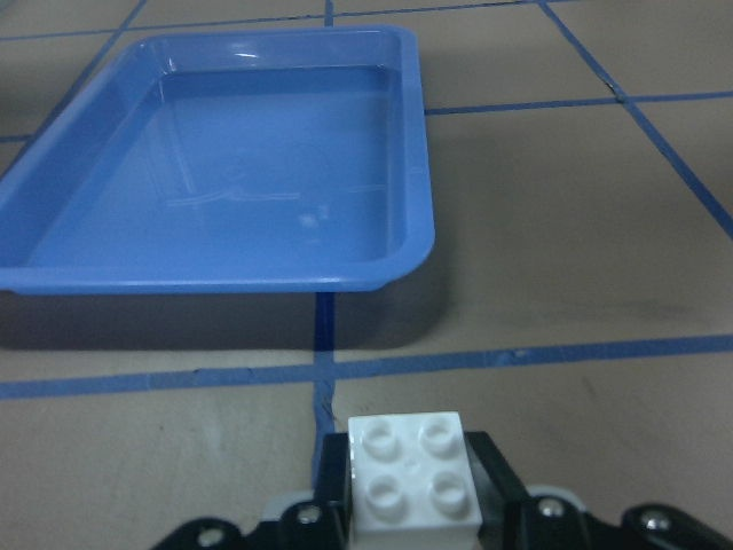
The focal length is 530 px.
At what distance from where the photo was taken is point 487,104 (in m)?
0.436

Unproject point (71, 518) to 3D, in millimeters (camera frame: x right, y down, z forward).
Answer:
(-119, 97, 211)

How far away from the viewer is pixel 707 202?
0.332 m

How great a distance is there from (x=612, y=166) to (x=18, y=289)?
0.364 metres

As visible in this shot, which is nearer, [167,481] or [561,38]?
[167,481]

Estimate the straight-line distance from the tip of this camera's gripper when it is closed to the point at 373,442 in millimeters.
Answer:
20

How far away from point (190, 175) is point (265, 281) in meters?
0.165

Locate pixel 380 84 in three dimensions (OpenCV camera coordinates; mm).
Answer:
(10, -169, 471)

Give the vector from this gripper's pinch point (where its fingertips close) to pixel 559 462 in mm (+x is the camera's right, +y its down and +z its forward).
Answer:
(66, 19, 58)

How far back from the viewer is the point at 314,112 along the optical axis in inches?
17.27

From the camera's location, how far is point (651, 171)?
1.176ft

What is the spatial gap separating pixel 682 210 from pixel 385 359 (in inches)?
8.41

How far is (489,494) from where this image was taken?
0.128 m

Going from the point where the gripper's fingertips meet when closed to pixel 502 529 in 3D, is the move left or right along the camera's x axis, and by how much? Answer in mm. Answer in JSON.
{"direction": "right", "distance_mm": 18}

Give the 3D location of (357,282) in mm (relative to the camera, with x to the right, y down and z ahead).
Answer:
(-5, 4, 253)

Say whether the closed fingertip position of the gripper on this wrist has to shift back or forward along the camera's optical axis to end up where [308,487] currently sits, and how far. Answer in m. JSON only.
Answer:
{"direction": "forward", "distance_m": 0.056}

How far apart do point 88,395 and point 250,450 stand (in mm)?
87

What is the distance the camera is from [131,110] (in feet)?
1.471

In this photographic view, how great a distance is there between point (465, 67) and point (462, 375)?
1.120ft

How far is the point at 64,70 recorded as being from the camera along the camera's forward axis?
1.752 ft

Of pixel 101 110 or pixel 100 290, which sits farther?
pixel 101 110

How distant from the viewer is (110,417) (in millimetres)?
243

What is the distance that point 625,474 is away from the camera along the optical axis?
8.37 inches

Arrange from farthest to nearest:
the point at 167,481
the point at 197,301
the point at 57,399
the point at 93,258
the point at 93,258 > the point at 197,301 > the point at 57,399 > the point at 167,481

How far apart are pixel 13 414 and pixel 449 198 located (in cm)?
26.7

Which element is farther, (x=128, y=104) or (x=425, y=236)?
(x=128, y=104)

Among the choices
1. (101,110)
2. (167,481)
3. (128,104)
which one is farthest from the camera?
(128,104)
